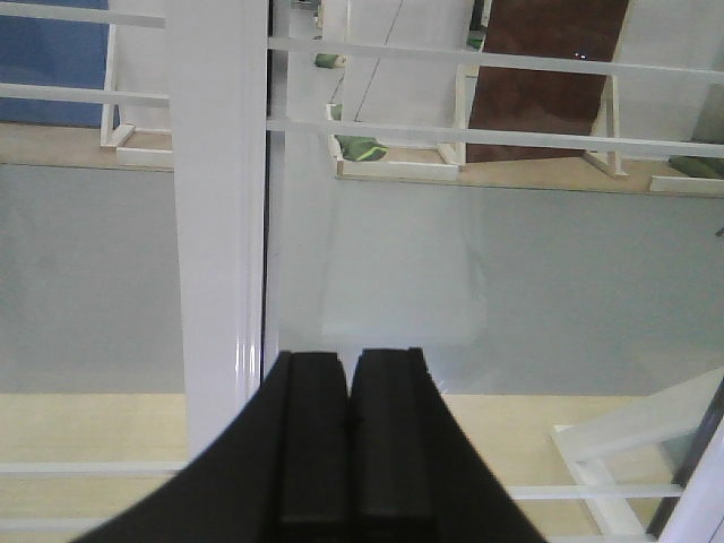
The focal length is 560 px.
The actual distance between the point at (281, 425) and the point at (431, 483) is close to 2.6 cm.
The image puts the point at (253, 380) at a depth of 58.7 cm.
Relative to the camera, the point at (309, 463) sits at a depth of 8.1 cm.
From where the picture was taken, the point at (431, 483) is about 7.5 cm away.
